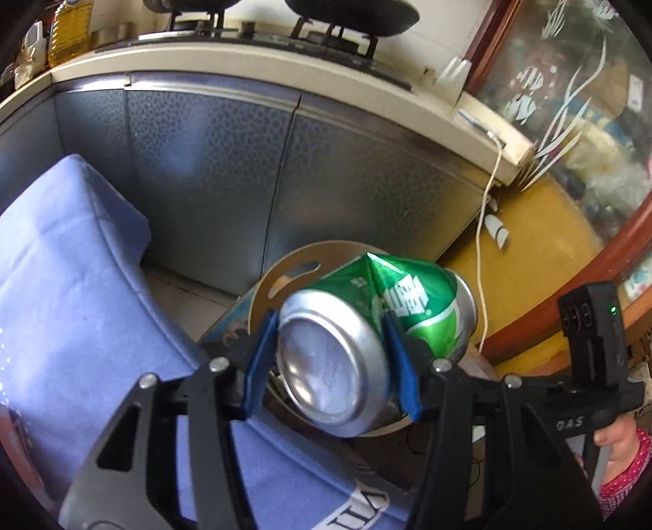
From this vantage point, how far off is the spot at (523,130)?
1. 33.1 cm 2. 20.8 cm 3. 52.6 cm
1
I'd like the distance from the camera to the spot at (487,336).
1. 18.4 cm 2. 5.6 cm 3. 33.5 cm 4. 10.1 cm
3
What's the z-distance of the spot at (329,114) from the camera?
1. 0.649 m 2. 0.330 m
2
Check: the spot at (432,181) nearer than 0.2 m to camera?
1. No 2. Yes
1
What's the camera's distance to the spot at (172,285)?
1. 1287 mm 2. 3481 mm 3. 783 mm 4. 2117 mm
3
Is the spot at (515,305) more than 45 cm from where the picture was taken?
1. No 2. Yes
1
